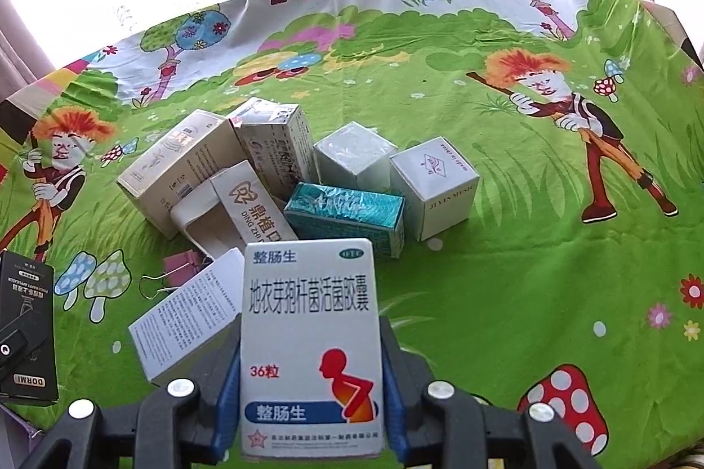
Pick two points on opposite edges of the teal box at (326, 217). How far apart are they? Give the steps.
Physical span ≈ 7.2 cm
Opposite edges: (284, 211), (403, 228)
Span in the image = √((403 - 284)² + (228 - 211)²) = 120 px
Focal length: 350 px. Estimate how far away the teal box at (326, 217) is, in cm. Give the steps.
Depth = focal length × physical span / span in the image = 350 × 7.2 / 120 = 21.0 cm
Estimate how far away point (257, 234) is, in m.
0.214
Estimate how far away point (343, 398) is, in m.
0.085
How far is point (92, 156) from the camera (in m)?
0.394
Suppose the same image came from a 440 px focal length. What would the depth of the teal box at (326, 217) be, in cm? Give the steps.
Depth = focal length × physical span / span in the image = 440 × 7.2 / 120 = 26.4 cm
